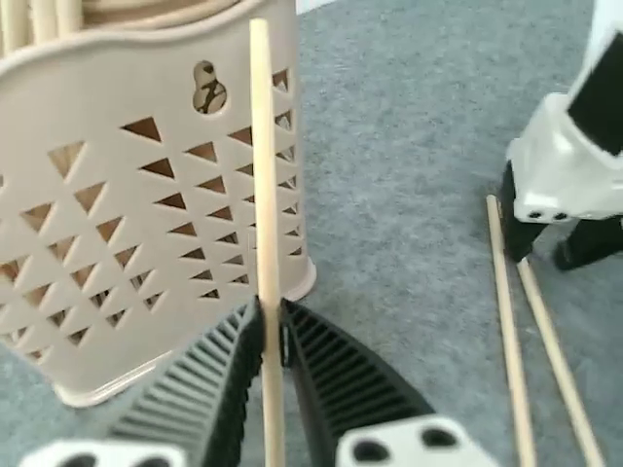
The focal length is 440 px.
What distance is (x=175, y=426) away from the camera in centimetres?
7.9

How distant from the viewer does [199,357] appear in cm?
9.8

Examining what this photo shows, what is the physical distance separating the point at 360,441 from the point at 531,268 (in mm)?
206

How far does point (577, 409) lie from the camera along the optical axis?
0.20m

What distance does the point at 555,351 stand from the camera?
0.716ft

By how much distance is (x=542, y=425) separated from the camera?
201 mm

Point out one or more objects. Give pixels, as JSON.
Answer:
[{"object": "clamped chopstick", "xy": [260, 164]}]

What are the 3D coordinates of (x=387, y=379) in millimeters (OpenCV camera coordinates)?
(17, 31, 91)

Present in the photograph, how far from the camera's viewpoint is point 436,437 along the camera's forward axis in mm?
75

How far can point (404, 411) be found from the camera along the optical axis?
84 mm

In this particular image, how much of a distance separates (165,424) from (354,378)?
0.125 ft

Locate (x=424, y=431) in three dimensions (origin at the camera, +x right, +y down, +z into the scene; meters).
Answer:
(0.020, 0.034, 0.075)

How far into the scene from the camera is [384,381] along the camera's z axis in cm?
9.2
